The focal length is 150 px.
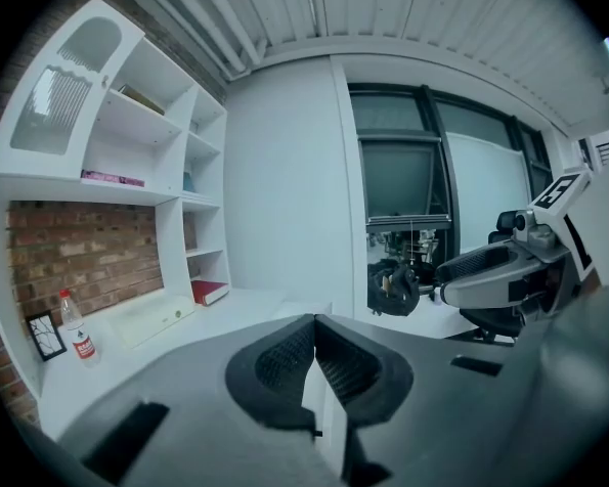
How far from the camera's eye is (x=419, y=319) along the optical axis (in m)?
0.934

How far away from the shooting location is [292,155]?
3.390ft

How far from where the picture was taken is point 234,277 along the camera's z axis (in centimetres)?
121.2

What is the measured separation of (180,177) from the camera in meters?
0.555

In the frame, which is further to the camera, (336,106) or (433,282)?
(433,282)

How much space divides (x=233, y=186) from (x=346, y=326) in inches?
51.28

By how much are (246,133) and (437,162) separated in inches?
72.65

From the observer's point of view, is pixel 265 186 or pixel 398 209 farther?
pixel 398 209

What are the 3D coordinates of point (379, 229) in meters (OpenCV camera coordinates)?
(0.647, -0.119, 1.250)

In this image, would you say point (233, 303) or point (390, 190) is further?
point (390, 190)

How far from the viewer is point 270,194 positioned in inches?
42.55

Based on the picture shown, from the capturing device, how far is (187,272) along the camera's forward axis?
59.8cm

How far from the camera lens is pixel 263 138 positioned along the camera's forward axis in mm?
1059

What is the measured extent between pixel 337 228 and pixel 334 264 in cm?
25.1

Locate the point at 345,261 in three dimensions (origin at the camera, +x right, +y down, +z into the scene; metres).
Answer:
(0.285, 0.126, 1.051)

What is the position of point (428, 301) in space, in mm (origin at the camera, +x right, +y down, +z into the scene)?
(1107, 533, 1113)

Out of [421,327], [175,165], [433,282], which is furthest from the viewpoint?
[433,282]

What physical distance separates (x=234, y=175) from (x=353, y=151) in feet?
3.040

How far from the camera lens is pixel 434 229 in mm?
1175

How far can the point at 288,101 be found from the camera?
1005mm

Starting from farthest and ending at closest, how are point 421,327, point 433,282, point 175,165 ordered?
point 433,282 > point 421,327 > point 175,165

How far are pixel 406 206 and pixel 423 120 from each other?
1.089 meters

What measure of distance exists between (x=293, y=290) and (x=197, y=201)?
2.754ft
